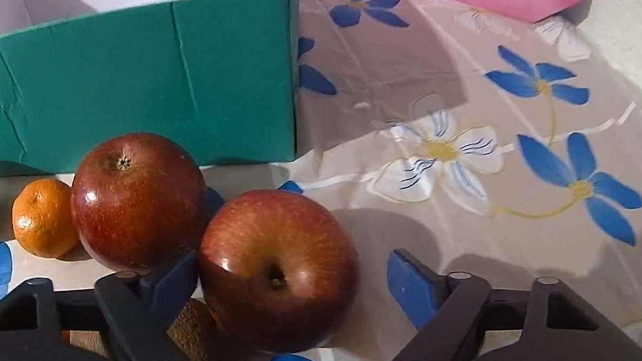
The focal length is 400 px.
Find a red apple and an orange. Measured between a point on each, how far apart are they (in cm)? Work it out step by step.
Red apple: at (278, 263), depth ≈ 14.0 cm
Orange: at (44, 231), depth ≈ 17.7 cm
Gap in the image plane ≈ 12.2 cm
Depth gap = 17.7 − 14.0 = 3.7 cm
Distance = √(gap in the image plane² + depth gap²) = √(12.2² + 3.7²) = 12.7 cm
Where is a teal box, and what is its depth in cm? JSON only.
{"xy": [167, 27], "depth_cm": 16.8}
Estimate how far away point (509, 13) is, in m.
0.380
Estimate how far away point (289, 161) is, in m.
0.239
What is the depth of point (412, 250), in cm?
19.6
